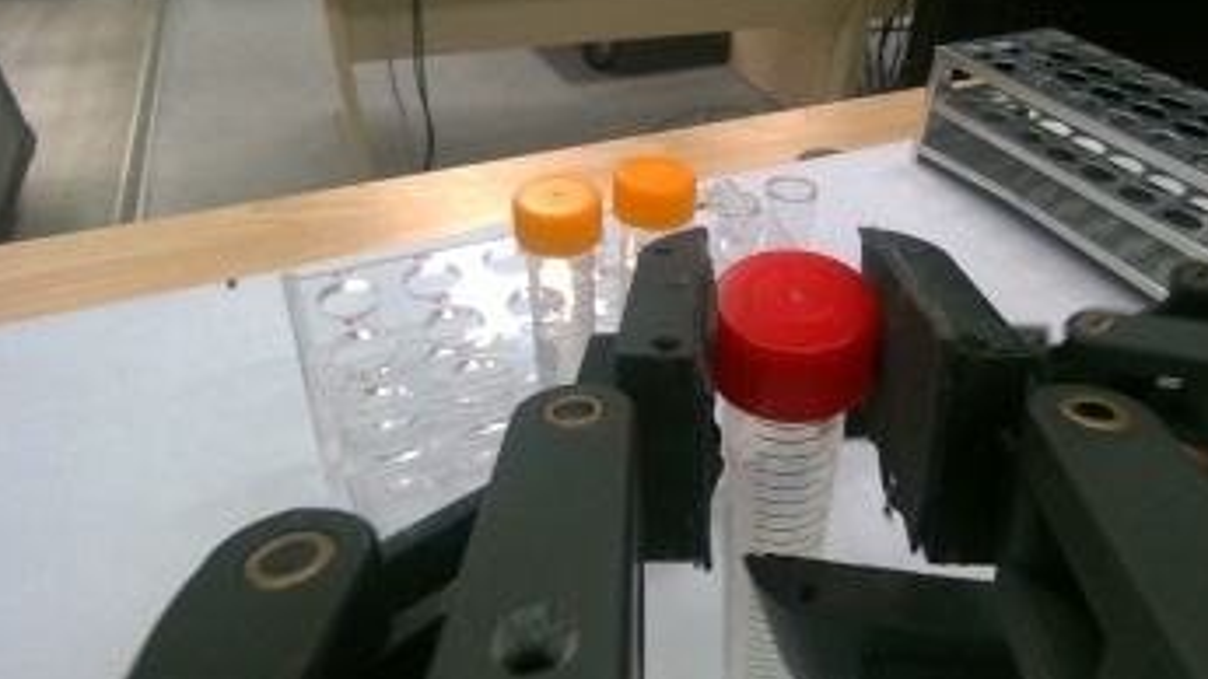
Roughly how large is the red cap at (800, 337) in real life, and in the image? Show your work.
Real size ≈ 1.9 cm
Opposite edges: (718, 331), (872, 343)
Size in the image = √((872 − 718)² + (343 − 331)²) = 154 px
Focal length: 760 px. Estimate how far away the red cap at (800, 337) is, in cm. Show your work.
Distance = focal length × real size / size in the image = 760 × 1.9 / 154 = 9.4 cm
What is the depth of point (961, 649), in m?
0.092
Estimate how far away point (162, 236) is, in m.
0.384
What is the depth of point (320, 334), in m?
0.206
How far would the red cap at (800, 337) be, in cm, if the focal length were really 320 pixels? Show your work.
Distance = focal length × real size / size in the image = 320 × 1.9 / 154 = 3.9 cm
